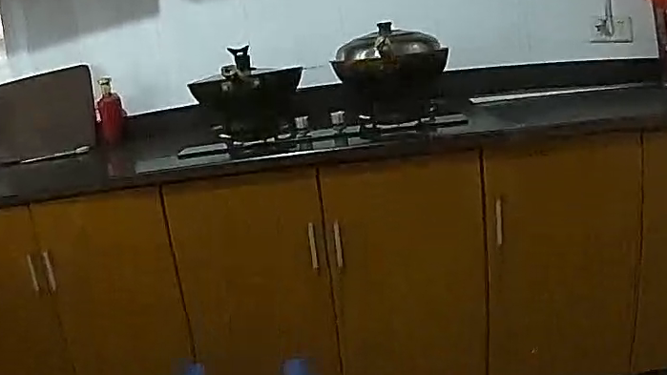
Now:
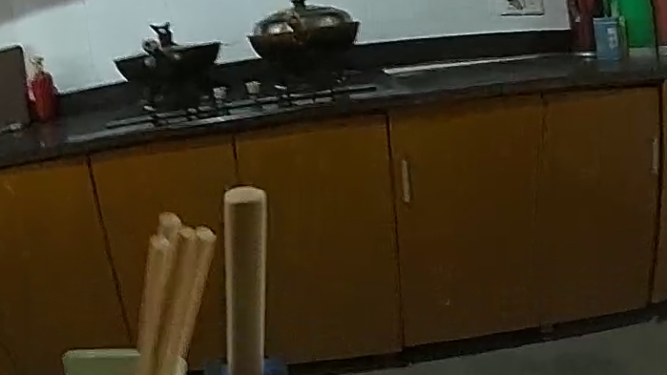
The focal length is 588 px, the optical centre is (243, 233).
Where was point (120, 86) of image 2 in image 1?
[192, 109]
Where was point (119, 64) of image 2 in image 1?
[194, 88]
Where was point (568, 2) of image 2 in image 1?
[657, 29]
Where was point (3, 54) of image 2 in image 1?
[68, 73]
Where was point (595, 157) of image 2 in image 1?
out of view
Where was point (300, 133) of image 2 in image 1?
[389, 169]
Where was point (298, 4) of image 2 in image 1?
[384, 28]
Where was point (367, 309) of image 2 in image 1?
[452, 356]
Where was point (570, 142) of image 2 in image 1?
[666, 182]
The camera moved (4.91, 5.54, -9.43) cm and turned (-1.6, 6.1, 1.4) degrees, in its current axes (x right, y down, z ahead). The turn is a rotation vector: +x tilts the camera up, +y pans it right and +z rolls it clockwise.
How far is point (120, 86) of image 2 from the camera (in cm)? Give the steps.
Match in image 1: (192, 109)
Lens distortion: small
Corrected for the turn = (192, 109) rotated by (1.6, -6.1, -1.4) degrees = (124, 92)
Shift in y = 92 - 86 = 6 px, too small to triangulate
Depth by eye: about 196.5 cm
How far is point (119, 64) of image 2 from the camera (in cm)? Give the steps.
Match in image 1: (194, 88)
Lens distortion: too large to triangulate
Depth by eye: about 161.7 cm
